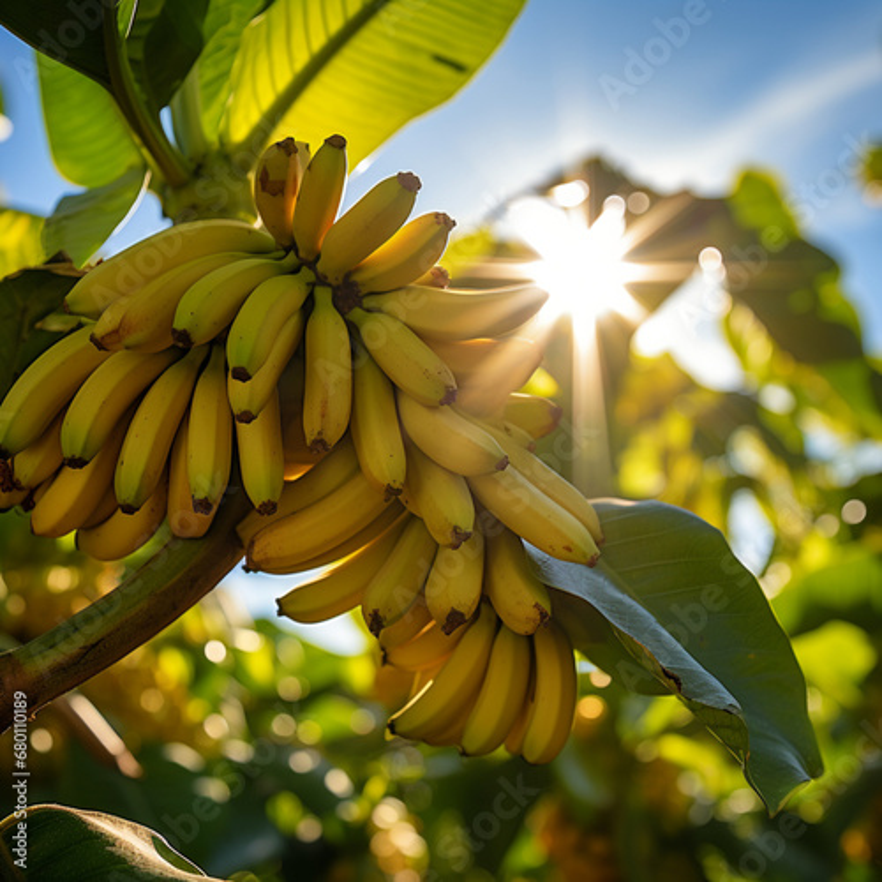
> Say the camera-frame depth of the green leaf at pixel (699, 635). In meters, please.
About 0.84 m from the camera.
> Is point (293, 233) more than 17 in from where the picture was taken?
Yes
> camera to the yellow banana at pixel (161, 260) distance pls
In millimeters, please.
793 mm or so.
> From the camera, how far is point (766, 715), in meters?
About 0.81 m.
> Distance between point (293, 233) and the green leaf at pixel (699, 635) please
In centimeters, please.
I'd say 37 cm.
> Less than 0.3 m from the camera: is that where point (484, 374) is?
No
